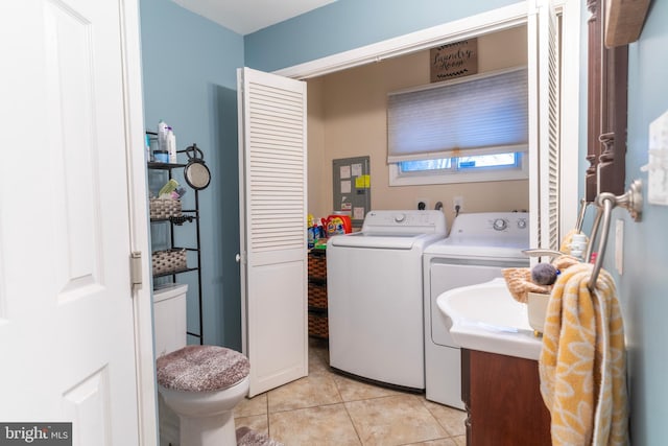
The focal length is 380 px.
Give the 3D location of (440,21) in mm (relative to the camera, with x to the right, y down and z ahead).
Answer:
(580, -1091, 2041)

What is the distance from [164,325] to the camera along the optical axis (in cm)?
189

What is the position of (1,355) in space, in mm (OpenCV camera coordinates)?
(-566, 226, 642)

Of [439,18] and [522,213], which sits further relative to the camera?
[522,213]

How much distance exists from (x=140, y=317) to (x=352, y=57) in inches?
75.8

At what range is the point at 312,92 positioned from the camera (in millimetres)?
3664

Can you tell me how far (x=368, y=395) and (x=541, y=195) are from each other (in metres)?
1.61

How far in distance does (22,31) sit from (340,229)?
8.97 feet

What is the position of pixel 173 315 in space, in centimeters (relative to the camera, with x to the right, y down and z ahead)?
(-83, 48, 195)

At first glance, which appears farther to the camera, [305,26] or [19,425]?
[305,26]

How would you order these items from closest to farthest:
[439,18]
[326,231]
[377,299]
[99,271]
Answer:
1. [99,271]
2. [439,18]
3. [377,299]
4. [326,231]

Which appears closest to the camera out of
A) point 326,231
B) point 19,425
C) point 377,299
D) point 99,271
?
point 19,425

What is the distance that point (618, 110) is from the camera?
2.43ft

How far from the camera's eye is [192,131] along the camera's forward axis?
2.45 m

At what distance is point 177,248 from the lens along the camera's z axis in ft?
7.28

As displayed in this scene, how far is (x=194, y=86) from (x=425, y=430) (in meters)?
2.48

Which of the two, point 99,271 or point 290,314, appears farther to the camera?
point 290,314

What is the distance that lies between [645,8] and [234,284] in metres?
2.62

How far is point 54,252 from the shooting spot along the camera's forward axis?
77cm

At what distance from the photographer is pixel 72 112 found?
836 millimetres

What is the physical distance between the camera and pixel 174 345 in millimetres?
1955

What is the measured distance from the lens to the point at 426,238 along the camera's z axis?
8.21 ft

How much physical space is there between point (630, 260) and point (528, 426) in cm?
58
